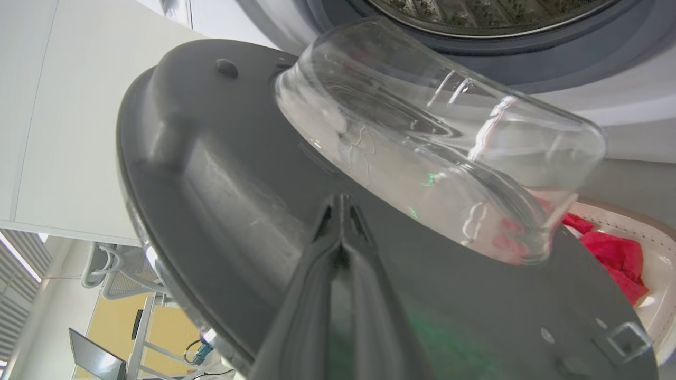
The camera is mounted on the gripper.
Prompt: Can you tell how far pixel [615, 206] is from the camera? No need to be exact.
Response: Close to 14in.

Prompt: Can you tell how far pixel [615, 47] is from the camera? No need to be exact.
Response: Close to 9in.

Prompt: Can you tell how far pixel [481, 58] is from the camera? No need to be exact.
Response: Close to 15in.

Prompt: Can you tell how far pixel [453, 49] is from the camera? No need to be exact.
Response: Close to 16in.

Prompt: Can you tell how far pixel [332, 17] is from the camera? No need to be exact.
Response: Close to 14in.

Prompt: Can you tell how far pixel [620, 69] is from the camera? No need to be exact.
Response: Close to 9in.

